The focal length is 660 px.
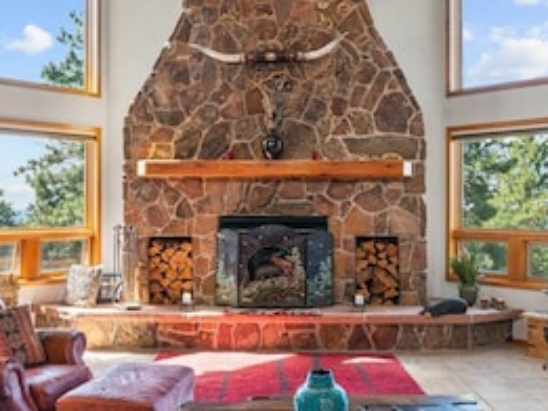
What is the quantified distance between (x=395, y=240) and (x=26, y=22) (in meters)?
4.46

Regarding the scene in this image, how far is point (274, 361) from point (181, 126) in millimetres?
2691

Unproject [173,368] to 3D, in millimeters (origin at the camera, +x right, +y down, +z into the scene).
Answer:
(-616, 991, 4075)

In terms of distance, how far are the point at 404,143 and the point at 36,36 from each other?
4012mm

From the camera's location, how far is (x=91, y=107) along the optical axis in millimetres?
7111

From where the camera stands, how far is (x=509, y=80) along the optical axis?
667 centimetres

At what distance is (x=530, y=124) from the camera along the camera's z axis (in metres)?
6.48

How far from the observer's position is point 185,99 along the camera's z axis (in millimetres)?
7052

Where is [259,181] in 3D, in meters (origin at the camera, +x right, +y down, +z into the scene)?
(-0.15, -0.26, 7.00)

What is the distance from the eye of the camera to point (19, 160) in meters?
6.75

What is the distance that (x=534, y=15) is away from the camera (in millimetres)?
6536

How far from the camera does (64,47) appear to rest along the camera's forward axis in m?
7.04

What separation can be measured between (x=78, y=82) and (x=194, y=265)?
2.34 meters

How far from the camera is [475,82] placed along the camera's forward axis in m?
6.92

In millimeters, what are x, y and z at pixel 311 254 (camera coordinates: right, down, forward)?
(387, 499, 6791)

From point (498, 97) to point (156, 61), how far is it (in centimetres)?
359

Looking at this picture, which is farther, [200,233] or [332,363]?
[200,233]

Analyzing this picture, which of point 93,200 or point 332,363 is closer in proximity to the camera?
point 332,363

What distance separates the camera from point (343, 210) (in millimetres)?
6978

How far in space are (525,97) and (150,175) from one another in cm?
386
